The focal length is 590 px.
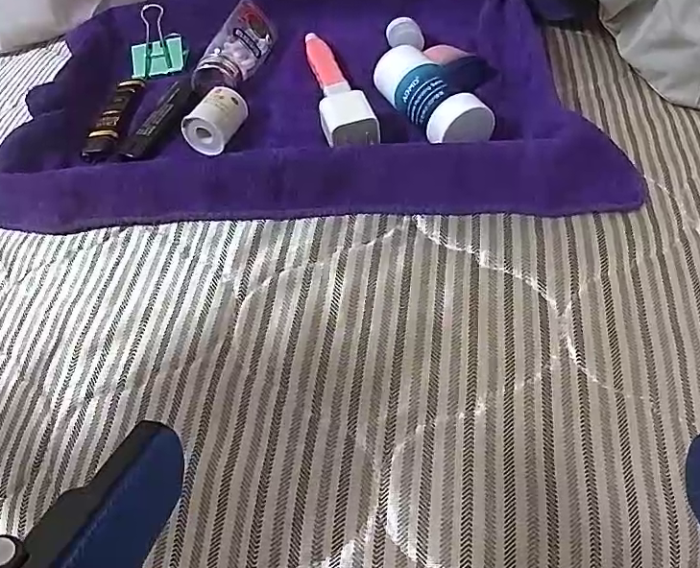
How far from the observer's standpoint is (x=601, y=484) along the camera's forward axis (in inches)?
8.08

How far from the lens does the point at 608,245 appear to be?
272 mm

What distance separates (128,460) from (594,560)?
0.17 meters

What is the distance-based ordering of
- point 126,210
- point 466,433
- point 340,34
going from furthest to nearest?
point 340,34, point 126,210, point 466,433

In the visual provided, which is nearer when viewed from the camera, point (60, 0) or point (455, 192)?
point (455, 192)

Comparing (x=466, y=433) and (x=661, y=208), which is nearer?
(x=466, y=433)

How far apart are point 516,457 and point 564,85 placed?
10.02 inches

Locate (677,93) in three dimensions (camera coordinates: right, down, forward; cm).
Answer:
(21.1, -12.5, 32.8)

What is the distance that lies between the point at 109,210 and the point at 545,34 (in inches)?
12.87

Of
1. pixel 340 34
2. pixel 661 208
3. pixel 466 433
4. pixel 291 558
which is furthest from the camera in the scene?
pixel 340 34

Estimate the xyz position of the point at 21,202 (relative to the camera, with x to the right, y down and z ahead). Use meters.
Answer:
(-0.198, -0.045, 0.311)

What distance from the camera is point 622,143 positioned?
318mm

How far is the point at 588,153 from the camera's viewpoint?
0.898 feet

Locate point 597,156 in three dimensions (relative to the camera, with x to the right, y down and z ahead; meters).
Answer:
(0.125, -0.065, 0.277)

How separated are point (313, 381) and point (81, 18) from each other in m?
0.42

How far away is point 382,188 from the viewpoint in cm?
29.0

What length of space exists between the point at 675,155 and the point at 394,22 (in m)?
0.20

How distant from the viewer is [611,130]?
326 mm

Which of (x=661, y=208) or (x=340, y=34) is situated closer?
(x=661, y=208)

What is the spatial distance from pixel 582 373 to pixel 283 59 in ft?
0.95

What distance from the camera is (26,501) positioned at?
227mm

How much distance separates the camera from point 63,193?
11.89 inches

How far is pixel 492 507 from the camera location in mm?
207
